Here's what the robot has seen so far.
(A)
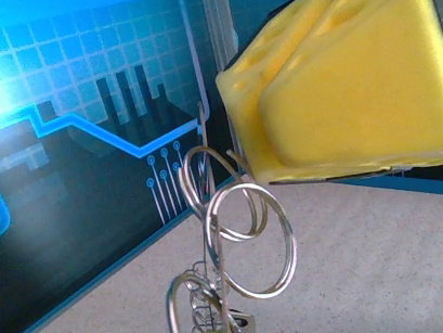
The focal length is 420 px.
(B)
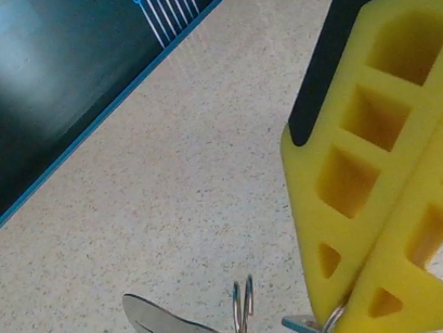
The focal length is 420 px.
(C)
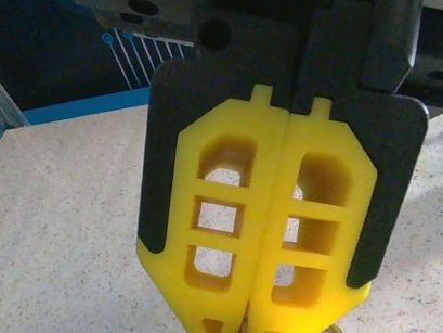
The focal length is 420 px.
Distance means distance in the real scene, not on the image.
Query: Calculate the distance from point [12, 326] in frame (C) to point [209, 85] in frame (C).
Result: 18.1 inches
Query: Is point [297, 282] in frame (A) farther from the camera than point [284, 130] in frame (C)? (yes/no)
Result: Yes
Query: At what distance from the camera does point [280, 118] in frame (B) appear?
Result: 19.5 inches
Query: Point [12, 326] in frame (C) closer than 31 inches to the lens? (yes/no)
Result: Yes
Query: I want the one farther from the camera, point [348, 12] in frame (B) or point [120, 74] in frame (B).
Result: Point [120, 74] in frame (B)
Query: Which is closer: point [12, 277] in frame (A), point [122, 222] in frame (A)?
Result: Point [12, 277] in frame (A)
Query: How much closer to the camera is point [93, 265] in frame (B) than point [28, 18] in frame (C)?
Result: 9.6 inches
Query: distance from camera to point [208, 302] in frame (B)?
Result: 14.0 inches
